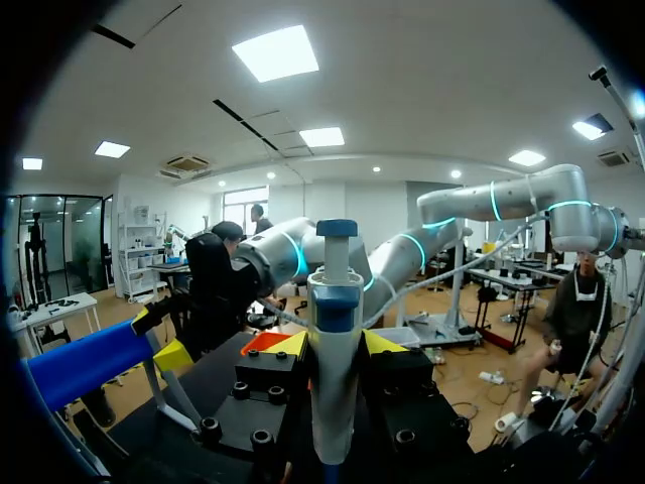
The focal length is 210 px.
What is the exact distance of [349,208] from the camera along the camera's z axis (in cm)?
521.1

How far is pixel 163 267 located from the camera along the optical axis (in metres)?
2.345

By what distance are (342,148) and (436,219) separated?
11.045ft

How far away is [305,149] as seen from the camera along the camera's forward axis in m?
3.389

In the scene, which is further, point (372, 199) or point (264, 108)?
point (372, 199)

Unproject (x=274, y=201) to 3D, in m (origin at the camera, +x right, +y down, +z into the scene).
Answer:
(-1.555, -1.374, 5.499)

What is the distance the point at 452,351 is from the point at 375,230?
148.50 inches

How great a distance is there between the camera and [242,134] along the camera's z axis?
255.0 cm

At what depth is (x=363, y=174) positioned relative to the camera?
4719mm

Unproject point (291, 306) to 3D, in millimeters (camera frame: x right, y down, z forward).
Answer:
(-644, 850, 3275)

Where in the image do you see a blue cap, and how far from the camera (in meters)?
(335, 301), 0.088 meters

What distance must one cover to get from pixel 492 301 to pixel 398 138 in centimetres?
326.7

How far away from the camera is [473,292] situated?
12.049ft

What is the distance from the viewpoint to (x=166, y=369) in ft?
0.455

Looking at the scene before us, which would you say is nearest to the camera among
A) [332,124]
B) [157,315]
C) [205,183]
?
[157,315]

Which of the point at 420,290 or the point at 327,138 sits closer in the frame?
the point at 327,138

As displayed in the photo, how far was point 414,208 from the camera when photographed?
512.9cm

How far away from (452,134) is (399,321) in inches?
106.94
